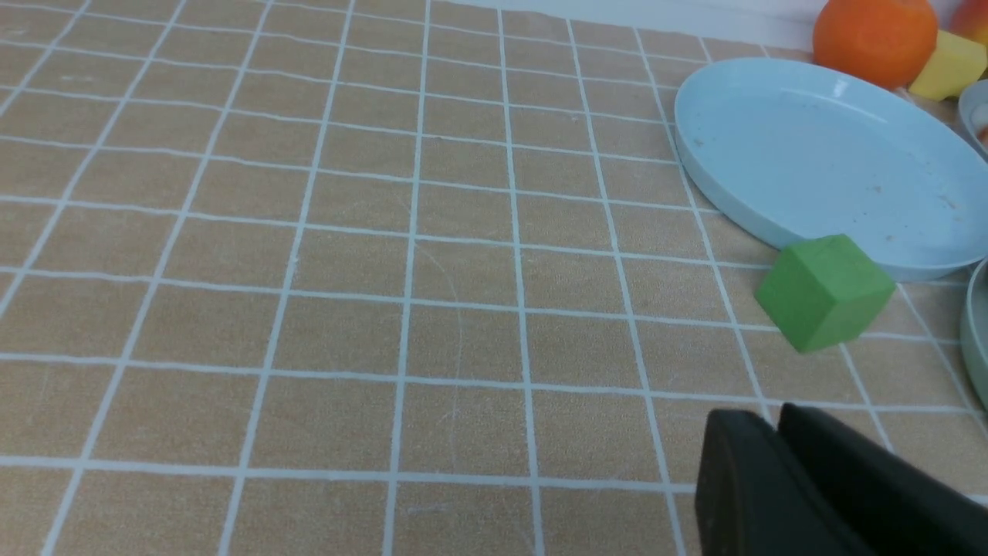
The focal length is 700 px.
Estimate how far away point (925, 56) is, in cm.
46.3
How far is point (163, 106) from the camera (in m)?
0.342
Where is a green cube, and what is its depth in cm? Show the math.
Location: (823, 292)
Edge pixels: (783, 333), (862, 250)
Apparent size = sqrt((862 - 783)^2 + (333 - 250)^2) = 115 px
True size: about 4.8 cm
Depth = focal length * true size / apparent size = 700 * 4.8 / 115 = 29.2 cm
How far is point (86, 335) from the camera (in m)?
0.248
